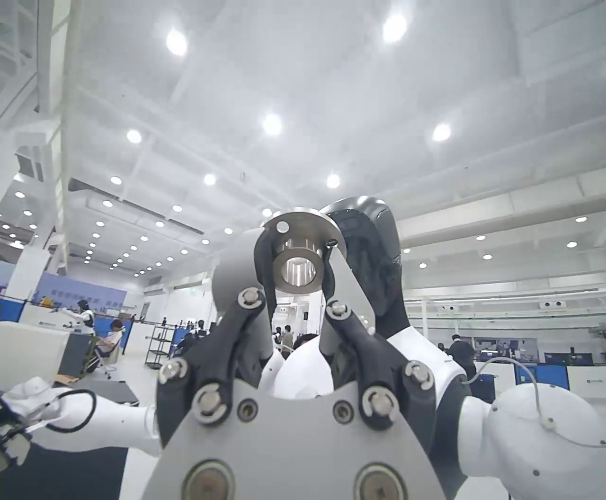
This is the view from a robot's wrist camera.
Input: How much is the distance from the hub located at (304, 237) to the spot at pixel (371, 423) in centimeters?
Output: 9.2
Input: Check: the spot at pixel (224, 389) nearer than 5 centimetres to camera? Return a boolean.
Output: False
Input: For this photo, is the hub located at (304, 237) or the spot at pixel (476, 435) closer to the camera?
Output: hub located at (304, 237)
Input: What's the additional depth of the spot at pixel (126, 51) compared with the spot at pixel (371, 423) in centimeters?
Output: 344.1
Input: Looking at this photo, what's the depth of the spot at pixel (260, 343) in centimeters?
Output: 9.2
Input: Checking: how far is the spot at pixel (235, 48) from my camera right now in centimeters?
Output: 354.7
Input: depth of the spot at pixel (326, 167)
Give it in centimeters.
Output: 543.9
